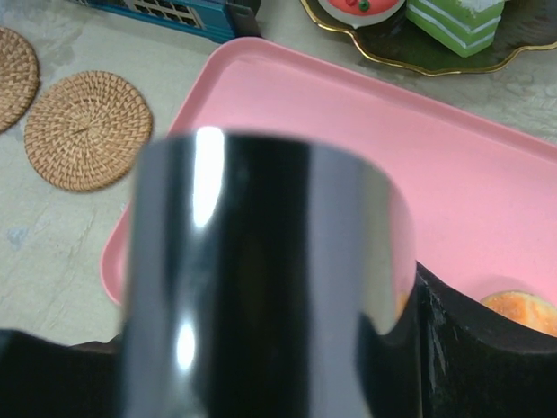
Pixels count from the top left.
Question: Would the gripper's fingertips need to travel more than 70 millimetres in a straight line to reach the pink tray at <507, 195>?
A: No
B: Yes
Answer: B

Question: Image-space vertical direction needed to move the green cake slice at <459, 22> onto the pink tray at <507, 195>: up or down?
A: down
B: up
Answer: A

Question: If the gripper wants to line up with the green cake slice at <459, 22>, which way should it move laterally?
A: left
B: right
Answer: B

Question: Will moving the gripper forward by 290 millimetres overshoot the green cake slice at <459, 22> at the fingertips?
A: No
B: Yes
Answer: B

